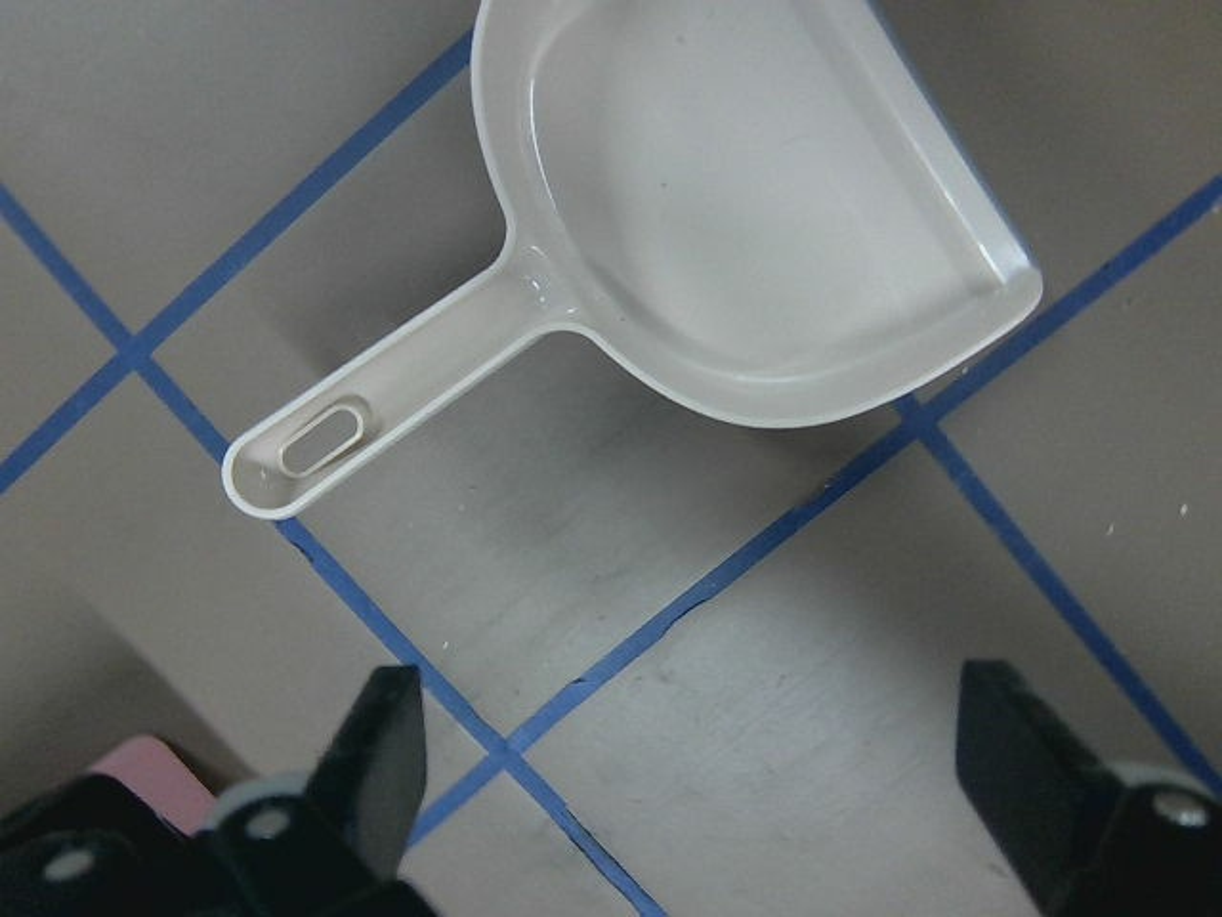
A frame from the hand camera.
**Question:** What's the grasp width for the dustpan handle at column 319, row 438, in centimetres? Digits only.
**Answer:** 3.0

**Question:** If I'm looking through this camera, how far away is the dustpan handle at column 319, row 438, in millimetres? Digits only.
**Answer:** 306

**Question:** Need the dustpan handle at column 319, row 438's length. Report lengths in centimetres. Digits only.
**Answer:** 12.2

